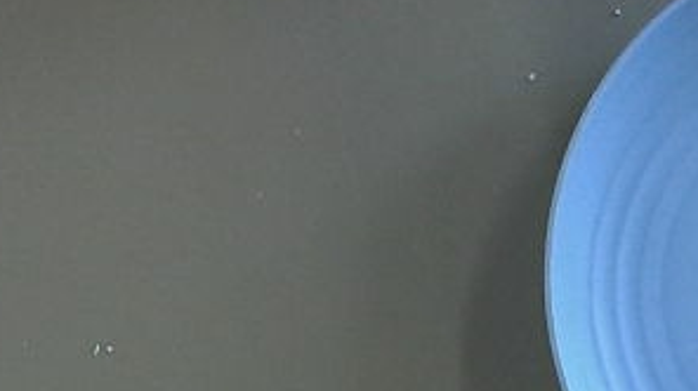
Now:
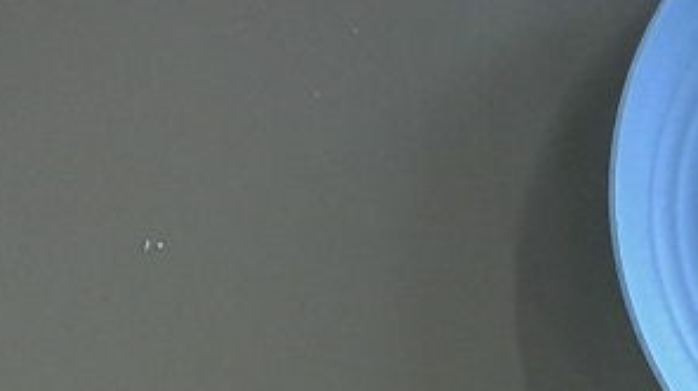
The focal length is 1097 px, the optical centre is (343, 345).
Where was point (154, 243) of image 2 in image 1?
[104, 345]
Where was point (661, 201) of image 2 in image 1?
[601, 289]
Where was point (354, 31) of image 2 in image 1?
[296, 131]
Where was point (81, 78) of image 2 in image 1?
[29, 186]
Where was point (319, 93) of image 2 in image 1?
[263, 192]
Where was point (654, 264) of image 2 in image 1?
[595, 352]
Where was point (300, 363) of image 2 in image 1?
out of view
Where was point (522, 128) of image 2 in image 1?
[463, 220]
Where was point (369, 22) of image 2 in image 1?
[310, 122]
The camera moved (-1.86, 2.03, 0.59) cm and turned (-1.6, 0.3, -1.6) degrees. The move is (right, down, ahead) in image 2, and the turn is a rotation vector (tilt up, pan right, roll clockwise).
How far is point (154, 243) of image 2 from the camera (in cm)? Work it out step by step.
In image 1: (104, 345)
Lens distortion: small
Corrected for the turn = (104, 345) rotated by (1.6, -0.3, 1.6) degrees = (98, 308)
Parallax in y = 308 − 243 = 65 px
Pixels from centre = 308 − 345 = -37 px
Depth = (focal length × move down − pixels from centre × move ahead) ÷ parallax = (1097 × 2.03 − (-37) × 0.59) ÷ 65 = (2226.91 − (-21.83)) ÷ 65 = 2248.74 ÷ 65 = 34.6 cm
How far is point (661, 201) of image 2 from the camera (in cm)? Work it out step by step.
In image 1: (601, 289)
Lens distortion: small
Corrected for the turn = (601, 289) rotated by (1.6, -0.3, 1.6) degrees = (597, 265)
Parallax in x = 597 − 661 = -64 px
Pixels from centre = 597 − 343 = 254 px
Depth = (focal length × move right − pixels from centre × move ahead) ÷ parallax = (1097 × (-1.86) − 254 × 0.59) ÷ (-64) = (-2040.42 − 149.86) ÷ (-64) = -2190.28 ÷ (-64) = 34.2 cm
